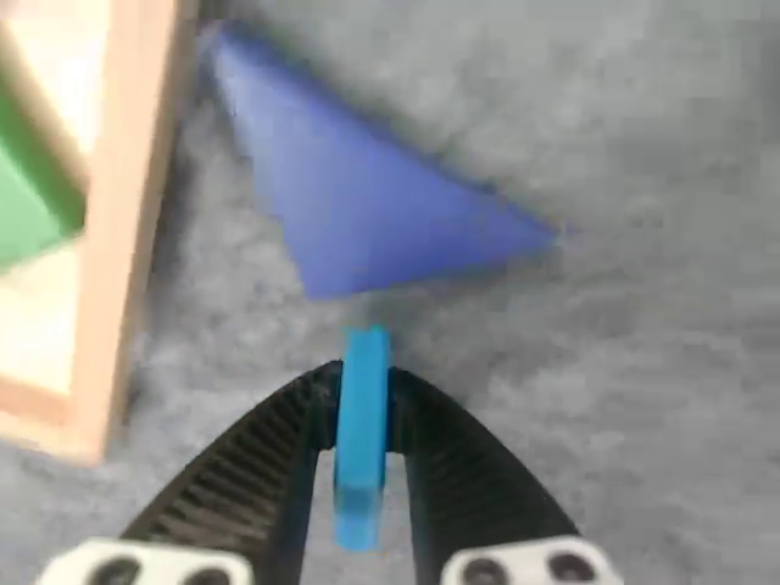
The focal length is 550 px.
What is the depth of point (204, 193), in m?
0.108
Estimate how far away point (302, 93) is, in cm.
9.7
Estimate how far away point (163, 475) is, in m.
0.148
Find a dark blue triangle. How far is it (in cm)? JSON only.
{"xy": [366, 218], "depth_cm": 10.8}
